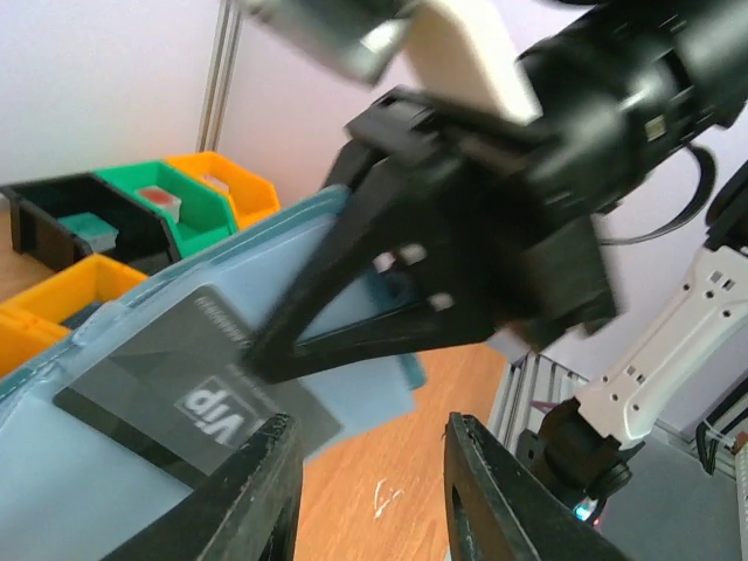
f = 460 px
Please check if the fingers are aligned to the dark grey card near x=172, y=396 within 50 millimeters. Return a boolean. false
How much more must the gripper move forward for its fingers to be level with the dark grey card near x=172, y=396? approx. 39 millimeters
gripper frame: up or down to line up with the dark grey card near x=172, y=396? down
